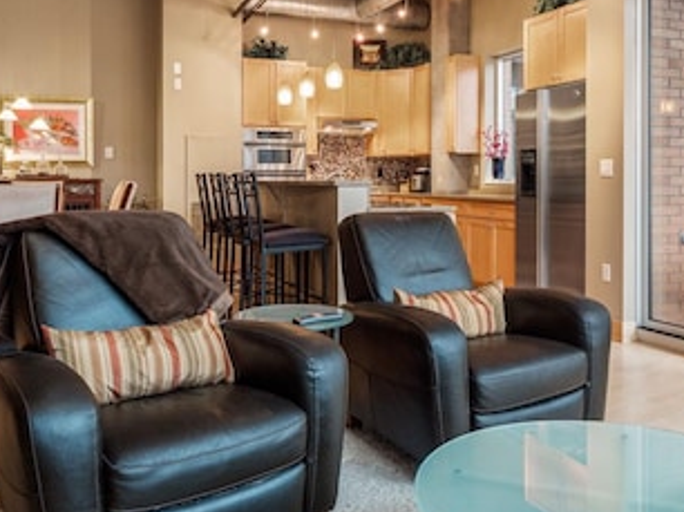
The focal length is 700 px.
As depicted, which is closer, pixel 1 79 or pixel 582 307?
pixel 582 307

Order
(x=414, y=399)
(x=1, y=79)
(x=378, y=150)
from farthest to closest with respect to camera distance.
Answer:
1. (x=378, y=150)
2. (x=1, y=79)
3. (x=414, y=399)

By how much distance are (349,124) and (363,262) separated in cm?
557

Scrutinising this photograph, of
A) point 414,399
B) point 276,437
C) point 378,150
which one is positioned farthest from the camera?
point 378,150

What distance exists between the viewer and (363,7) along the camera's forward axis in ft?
26.3

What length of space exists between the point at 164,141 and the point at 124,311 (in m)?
5.28

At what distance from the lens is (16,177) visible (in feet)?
22.8

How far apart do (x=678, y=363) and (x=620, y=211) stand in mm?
1099

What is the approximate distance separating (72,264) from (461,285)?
1762 mm

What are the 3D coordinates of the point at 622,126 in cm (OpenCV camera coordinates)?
(198, -92, 478)

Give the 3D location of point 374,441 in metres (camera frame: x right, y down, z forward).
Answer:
(0.14, 0.78, 3.12)

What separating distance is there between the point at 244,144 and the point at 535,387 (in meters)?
5.84

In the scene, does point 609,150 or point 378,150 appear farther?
point 378,150

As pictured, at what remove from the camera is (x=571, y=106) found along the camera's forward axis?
531 centimetres

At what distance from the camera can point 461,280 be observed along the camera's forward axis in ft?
11.1

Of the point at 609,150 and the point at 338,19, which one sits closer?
the point at 609,150

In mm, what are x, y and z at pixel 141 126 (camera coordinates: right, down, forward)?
(-2271, -1503, 7885)

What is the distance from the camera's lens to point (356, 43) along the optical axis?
8725 mm

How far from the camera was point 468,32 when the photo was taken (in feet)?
25.3

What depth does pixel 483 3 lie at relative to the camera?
7.48 metres

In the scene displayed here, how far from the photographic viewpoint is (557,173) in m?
5.52

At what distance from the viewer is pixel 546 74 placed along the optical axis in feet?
18.6

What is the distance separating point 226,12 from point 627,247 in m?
5.04
